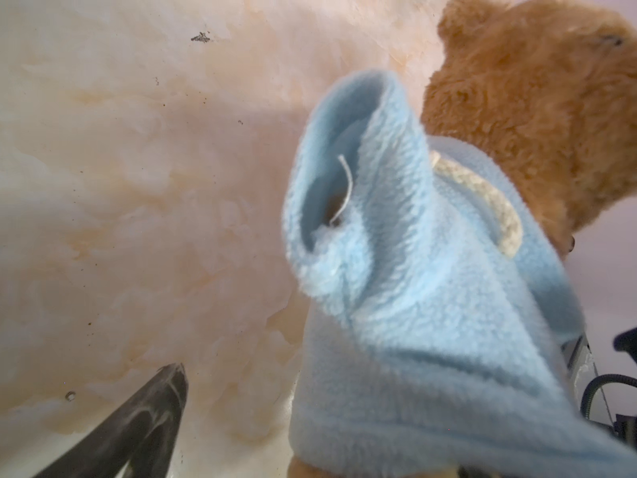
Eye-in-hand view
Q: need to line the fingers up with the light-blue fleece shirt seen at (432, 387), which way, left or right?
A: right
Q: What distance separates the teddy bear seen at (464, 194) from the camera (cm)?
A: 7.5
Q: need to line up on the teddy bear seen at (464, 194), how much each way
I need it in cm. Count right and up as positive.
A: (+4.5, +6.2)
